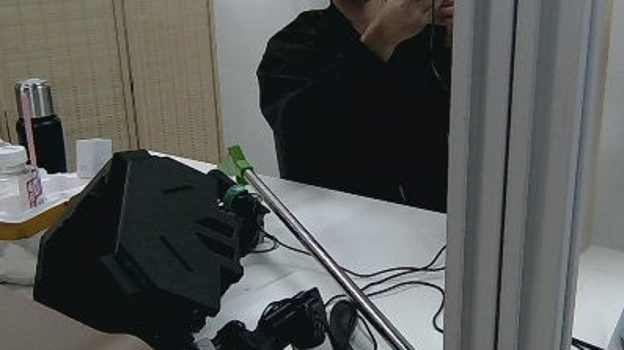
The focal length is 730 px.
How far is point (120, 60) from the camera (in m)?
2.237
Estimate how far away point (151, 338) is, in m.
0.739
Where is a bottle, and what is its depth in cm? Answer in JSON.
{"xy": [18, 192], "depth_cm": 101.5}
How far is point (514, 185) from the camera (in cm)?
34.8
